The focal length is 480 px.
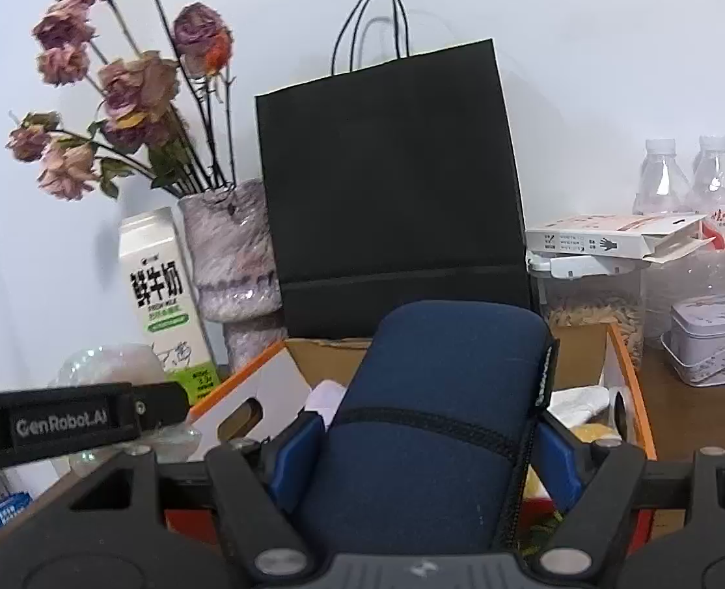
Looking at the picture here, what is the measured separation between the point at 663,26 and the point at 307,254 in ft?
1.51

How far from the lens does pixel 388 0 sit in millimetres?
491

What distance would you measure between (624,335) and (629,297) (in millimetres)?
38

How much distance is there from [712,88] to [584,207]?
210 millimetres

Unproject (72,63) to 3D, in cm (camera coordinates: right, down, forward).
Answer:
(-35.8, -27.3, 45.7)

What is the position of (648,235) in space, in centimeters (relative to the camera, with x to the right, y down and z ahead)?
(22.6, -4.8, 33.5)

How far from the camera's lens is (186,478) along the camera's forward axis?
0.09 meters

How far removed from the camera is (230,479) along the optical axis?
82 millimetres

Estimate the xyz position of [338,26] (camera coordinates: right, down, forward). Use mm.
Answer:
(-37, -322, 520)

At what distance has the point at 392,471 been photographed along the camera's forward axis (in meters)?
0.11

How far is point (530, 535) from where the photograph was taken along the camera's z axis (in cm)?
20.4

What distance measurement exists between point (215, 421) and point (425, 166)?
286 millimetres

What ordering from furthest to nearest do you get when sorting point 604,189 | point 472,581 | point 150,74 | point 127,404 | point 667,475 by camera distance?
point 604,189, point 150,74, point 127,404, point 667,475, point 472,581

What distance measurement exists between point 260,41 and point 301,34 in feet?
0.20

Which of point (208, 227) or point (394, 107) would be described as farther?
point (208, 227)

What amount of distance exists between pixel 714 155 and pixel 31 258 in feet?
3.87

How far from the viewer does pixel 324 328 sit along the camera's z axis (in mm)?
503

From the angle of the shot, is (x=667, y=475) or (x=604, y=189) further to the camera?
(x=604, y=189)

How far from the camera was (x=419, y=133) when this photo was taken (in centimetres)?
41.5

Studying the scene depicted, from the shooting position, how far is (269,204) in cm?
49.1

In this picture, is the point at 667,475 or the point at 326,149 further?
the point at 326,149

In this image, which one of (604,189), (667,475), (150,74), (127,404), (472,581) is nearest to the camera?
(472,581)

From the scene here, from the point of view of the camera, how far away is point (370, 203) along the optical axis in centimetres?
45.2
